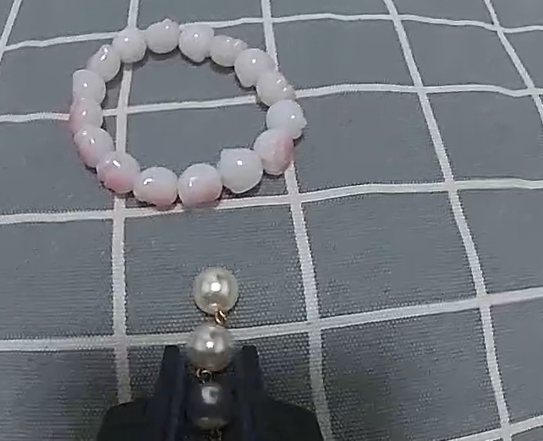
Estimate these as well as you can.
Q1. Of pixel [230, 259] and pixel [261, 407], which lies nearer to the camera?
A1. Pixel [261, 407]

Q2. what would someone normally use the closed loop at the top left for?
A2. worn on the wrist as jewelry

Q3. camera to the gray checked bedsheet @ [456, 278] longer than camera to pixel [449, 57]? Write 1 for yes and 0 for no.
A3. 0

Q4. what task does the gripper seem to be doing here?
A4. picking up or placing a strand of pearls

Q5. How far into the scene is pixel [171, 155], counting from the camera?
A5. 5.8 inches

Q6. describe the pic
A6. A black gripper holds a short strand of pearl-like beads over a gray cloth with a white grid, with a pink and white beaded bracelet lying beyond it.

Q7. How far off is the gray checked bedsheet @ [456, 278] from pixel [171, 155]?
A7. 3.5 inches

